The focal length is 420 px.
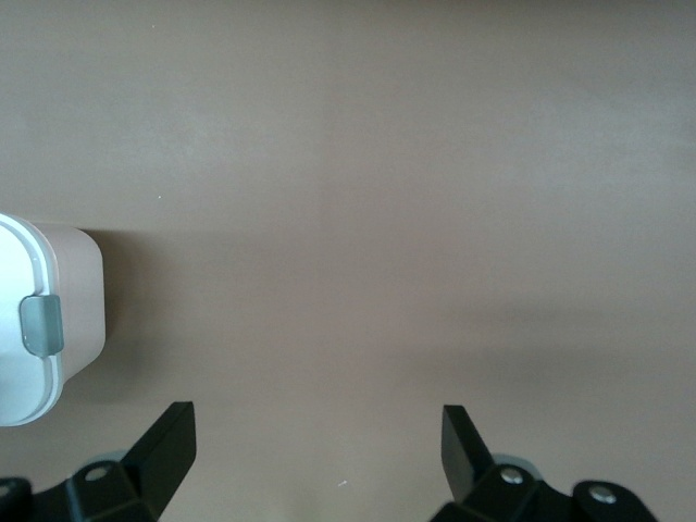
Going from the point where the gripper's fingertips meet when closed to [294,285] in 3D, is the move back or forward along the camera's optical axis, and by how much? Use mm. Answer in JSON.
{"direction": "forward", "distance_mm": 427}

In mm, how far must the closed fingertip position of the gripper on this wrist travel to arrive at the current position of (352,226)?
429

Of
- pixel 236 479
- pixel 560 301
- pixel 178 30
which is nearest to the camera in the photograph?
pixel 178 30

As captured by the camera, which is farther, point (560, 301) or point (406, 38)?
point (560, 301)

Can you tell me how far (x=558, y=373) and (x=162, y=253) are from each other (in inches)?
23.26

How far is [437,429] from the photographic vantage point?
62.1 cm

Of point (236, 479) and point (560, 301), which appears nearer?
point (560, 301)

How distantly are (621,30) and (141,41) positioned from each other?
2.049 ft

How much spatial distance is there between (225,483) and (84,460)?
21.6 centimetres

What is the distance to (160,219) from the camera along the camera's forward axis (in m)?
0.579

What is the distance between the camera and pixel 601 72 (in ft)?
1.798

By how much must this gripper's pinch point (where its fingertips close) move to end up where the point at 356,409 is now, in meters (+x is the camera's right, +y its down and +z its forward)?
(0.019, 0.156, 0.453)

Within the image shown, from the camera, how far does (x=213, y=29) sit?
54.3 centimetres

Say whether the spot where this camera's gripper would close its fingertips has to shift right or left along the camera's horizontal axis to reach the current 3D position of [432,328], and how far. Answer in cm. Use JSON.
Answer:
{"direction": "right", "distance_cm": 12.7}

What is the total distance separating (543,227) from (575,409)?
0.275 metres

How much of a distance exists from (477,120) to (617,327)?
0.356 metres

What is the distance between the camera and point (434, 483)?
633mm

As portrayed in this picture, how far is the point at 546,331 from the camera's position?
1.963ft

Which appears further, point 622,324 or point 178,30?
point 622,324

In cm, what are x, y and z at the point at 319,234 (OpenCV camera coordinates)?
(-4.3, -3.9, 58.0)

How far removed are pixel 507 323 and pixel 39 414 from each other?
591 millimetres

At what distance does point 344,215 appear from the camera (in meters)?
0.577

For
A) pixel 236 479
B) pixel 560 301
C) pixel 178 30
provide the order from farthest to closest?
pixel 236 479 > pixel 560 301 > pixel 178 30

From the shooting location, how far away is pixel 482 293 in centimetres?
59.1

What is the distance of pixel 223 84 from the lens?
55.3 cm

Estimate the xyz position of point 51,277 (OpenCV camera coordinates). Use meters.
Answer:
(-0.320, 0.016, 0.446)

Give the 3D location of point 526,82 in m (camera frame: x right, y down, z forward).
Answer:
(0.232, -0.238, 0.550)
